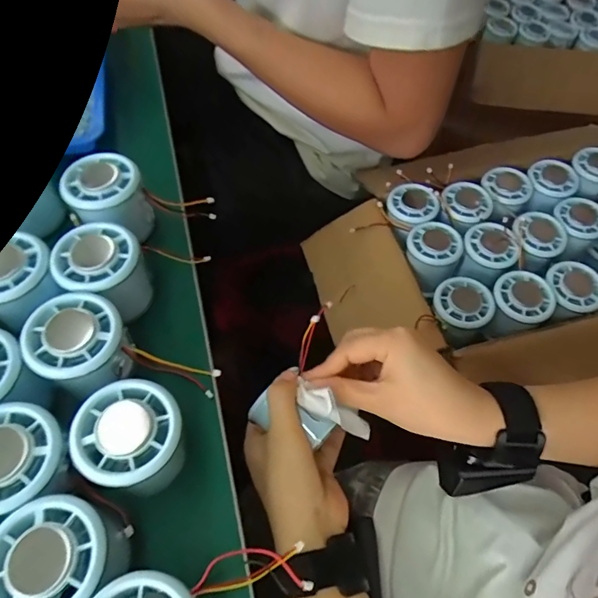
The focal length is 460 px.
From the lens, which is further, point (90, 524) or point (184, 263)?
point (184, 263)

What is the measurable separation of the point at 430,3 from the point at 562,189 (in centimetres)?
31.3

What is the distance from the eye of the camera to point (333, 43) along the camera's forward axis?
456mm

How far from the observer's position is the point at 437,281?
0.493 metres

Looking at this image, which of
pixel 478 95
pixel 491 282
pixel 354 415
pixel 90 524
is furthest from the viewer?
pixel 478 95

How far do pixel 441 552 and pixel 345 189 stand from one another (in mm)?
473

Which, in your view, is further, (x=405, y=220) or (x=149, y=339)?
(x=405, y=220)

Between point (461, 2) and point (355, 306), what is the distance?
0.271m

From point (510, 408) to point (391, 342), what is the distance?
0.093m

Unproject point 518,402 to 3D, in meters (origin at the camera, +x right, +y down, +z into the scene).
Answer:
(0.153, 0.072, 0.321)

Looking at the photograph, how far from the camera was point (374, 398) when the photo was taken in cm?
33.6

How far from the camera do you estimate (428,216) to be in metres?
0.508

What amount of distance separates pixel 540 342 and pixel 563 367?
3.8 cm

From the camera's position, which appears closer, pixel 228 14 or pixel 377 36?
pixel 377 36

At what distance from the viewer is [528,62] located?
0.848 metres

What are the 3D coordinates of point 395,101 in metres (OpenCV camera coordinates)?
(0.087, -0.177, 0.412)

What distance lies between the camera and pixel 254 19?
445mm

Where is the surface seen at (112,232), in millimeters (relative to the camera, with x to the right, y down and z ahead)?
(-133, -47, 326)

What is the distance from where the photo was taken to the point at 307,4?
435 millimetres

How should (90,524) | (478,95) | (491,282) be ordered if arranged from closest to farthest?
(90,524) < (491,282) < (478,95)

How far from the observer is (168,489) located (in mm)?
293

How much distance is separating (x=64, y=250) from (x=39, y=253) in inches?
0.68

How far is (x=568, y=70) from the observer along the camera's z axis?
849 millimetres
